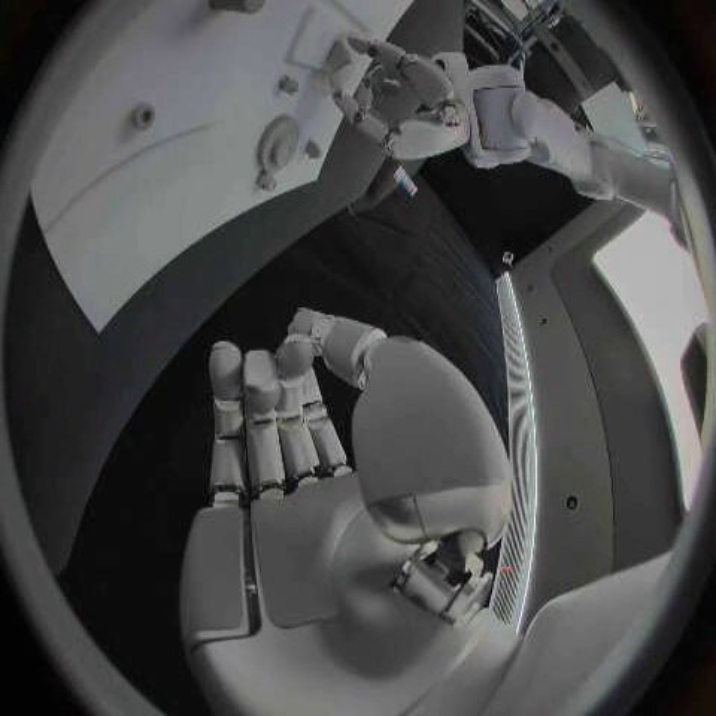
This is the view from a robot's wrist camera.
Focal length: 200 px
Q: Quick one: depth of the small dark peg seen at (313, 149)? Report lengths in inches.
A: Close to 9.0 inches.
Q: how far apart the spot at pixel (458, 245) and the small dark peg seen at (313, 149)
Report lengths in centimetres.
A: I get 231.6 centimetres.
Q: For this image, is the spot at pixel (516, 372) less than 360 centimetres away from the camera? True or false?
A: true
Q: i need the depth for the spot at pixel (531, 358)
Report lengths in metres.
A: Roughly 1.399 metres from the viewpoint.
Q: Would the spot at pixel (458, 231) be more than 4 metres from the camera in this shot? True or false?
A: false
